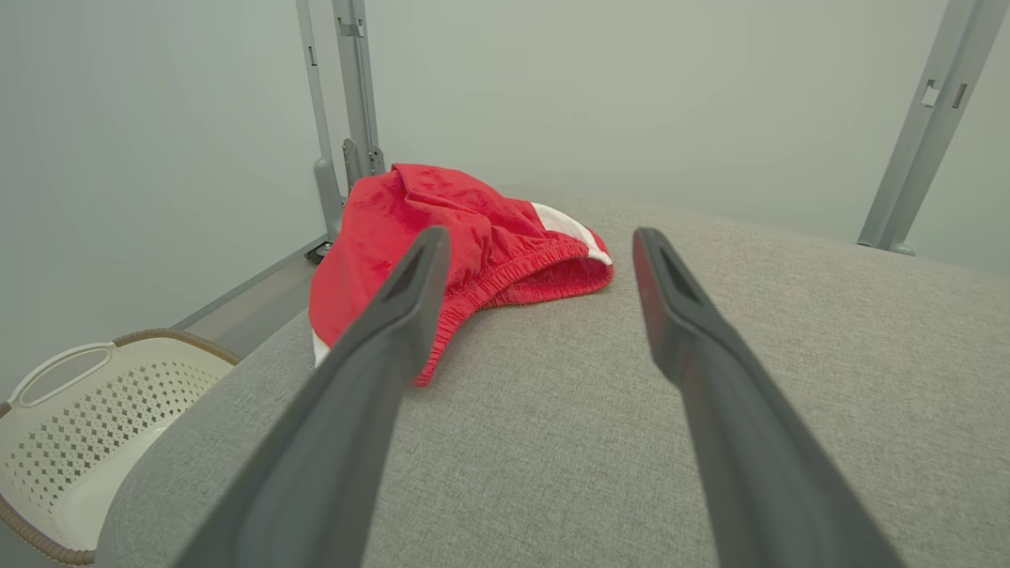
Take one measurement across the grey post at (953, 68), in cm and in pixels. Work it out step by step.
True span: about 7.4 cm
Edges: (928, 59), (977, 77)
Span in pixels = sqrt((977 - 928)^2 + (77 - 59)^2) = 52 px
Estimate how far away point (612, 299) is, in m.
0.368
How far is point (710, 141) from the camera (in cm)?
77.6
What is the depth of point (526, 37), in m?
0.819
